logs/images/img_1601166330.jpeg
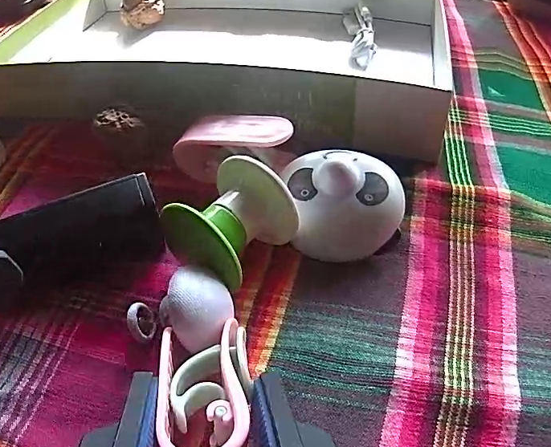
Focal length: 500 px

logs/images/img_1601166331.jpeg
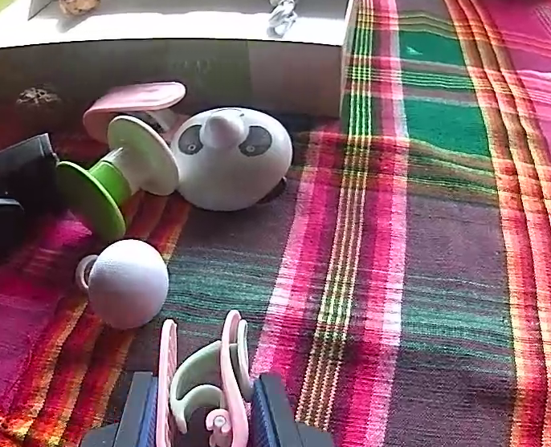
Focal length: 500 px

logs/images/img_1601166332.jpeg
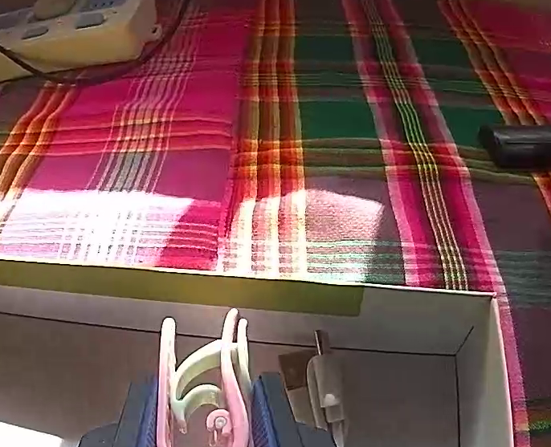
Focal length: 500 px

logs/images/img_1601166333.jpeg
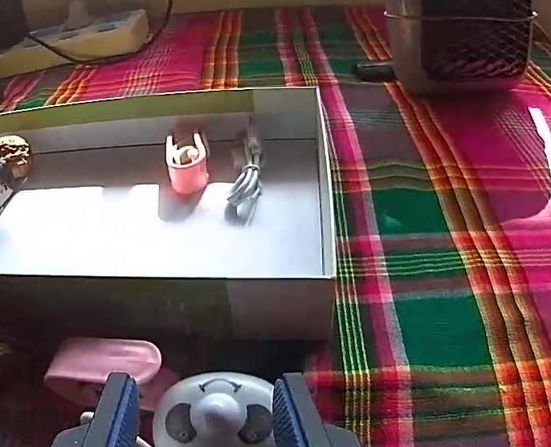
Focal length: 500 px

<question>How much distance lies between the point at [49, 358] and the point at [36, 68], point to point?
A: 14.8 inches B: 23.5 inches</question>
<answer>A</answer>
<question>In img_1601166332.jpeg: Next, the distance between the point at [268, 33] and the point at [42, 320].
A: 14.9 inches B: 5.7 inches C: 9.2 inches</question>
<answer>C</answer>
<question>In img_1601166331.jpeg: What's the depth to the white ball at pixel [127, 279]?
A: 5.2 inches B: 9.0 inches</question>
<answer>A</answer>
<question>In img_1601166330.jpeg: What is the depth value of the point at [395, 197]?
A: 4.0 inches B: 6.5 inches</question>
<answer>B</answer>
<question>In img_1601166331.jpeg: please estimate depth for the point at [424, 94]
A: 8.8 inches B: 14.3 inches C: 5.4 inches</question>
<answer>A</answer>
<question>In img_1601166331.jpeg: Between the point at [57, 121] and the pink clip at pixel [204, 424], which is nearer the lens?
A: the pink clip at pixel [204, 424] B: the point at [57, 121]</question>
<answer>A</answer>
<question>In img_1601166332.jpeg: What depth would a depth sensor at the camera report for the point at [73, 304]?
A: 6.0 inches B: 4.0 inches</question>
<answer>A</answer>
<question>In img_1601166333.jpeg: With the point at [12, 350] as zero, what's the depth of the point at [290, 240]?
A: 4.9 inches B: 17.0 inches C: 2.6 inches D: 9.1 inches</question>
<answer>C</answer>
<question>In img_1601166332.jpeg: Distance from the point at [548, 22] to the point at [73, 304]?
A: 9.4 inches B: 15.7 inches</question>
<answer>B</answer>
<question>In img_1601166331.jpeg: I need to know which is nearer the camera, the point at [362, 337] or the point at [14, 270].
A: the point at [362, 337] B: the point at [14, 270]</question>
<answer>A</answer>
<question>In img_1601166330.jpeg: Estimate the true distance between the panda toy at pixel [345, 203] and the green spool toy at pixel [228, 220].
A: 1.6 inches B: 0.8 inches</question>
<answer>A</answer>
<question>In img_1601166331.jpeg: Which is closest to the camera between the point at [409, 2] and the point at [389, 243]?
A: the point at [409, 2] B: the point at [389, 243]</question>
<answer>B</answer>
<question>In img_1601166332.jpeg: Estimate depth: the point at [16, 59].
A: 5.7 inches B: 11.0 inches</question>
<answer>B</answer>
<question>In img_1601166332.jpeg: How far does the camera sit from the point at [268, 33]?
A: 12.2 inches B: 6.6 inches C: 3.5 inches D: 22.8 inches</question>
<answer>A</answer>
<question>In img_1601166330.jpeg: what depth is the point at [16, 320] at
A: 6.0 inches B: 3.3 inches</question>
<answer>A</answer>
